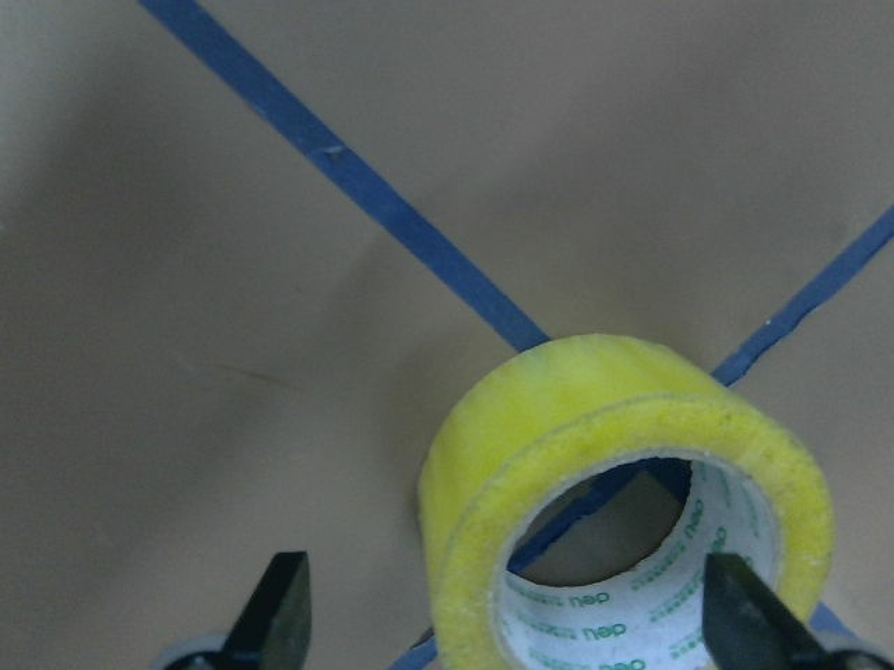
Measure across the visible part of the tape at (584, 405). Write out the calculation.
Actual span ≈ 11.5 cm
Edge pixels: (421, 502), (829, 502)
Span in the image = 829 - 421 = 408 px
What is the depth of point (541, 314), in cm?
20.5
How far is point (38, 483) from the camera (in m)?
0.201
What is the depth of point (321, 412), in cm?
20.6
